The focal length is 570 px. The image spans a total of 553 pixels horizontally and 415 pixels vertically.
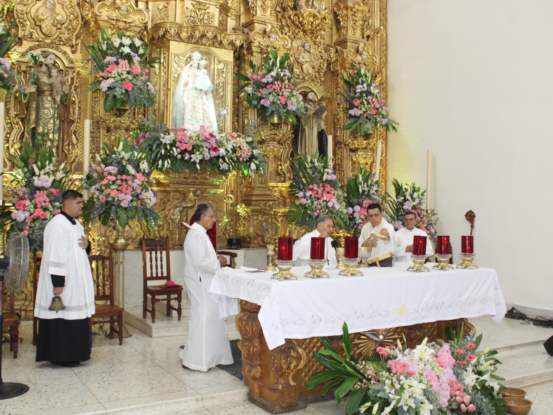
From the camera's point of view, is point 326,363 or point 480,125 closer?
point 326,363

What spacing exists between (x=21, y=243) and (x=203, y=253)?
167cm

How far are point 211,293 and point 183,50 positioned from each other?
543 cm

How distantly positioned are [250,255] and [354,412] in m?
5.44

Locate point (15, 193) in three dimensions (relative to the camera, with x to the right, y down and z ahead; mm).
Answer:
(-3134, -166, 6829)

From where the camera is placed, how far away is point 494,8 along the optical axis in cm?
928

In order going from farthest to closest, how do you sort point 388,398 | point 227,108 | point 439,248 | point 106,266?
point 227,108 > point 106,266 > point 439,248 > point 388,398

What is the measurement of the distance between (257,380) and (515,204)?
18.5ft

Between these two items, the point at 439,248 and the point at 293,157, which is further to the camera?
the point at 293,157

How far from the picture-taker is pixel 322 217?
19.1 ft

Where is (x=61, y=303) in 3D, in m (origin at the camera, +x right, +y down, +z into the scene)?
(-2.09, 0.94, 5.53)

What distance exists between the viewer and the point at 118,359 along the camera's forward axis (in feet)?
19.7

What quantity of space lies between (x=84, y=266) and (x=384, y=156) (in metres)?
7.14

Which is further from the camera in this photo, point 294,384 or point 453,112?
point 453,112

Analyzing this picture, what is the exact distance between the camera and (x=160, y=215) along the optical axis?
9393 mm

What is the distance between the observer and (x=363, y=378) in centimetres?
435

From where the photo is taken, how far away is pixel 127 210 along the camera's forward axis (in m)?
7.15

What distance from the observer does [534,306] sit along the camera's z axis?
8.50 m

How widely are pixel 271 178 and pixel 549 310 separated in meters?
4.94

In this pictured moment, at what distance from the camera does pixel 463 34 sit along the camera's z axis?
9.77m

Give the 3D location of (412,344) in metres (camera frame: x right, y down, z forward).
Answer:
(1.37, 1.38, 5.76)

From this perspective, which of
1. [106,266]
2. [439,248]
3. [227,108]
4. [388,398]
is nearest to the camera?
[388,398]

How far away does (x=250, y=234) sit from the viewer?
393 inches
